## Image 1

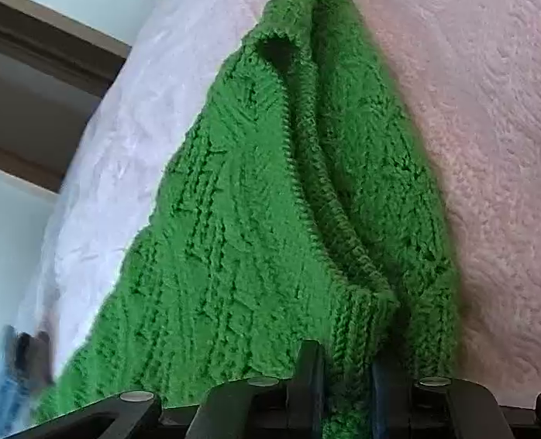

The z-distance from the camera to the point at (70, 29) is 205.2 centimetres.
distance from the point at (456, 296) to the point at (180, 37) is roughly 72.8 centimetres
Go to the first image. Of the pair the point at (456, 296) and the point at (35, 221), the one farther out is the point at (35, 221).
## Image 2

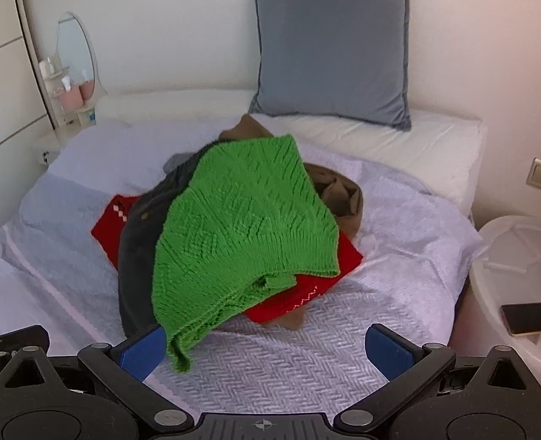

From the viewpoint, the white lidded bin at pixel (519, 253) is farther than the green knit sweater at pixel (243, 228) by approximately 23.7 centimetres.
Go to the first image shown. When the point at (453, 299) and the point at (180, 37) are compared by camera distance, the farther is the point at (180, 37).
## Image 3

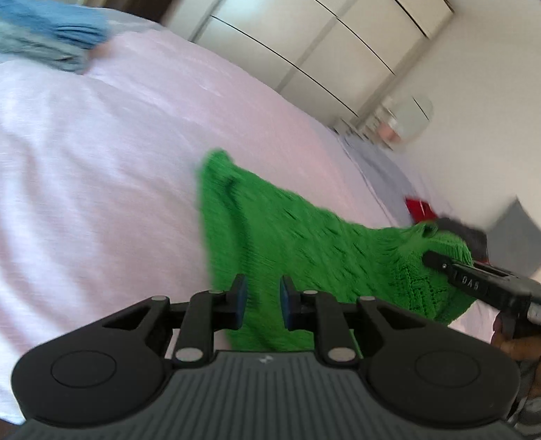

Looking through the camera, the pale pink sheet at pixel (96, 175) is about 19.6 centimetres away.
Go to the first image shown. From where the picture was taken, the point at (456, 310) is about 14.2 centimetres away.
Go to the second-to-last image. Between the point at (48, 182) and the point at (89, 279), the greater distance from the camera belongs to the point at (48, 182).
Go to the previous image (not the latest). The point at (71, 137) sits 140.7 centimetres from the camera.
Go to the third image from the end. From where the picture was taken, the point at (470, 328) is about 14.0 centimetres away.
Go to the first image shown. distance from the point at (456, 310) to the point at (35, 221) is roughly 220.3 centimetres
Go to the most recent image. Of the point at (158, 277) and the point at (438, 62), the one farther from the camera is the point at (438, 62).
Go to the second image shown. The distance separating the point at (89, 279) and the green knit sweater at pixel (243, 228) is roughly 50.4 centimetres.
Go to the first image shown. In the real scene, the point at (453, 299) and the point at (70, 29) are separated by 220.7 centimetres, point to point.
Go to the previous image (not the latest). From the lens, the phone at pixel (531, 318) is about 47.5 centimetres away.
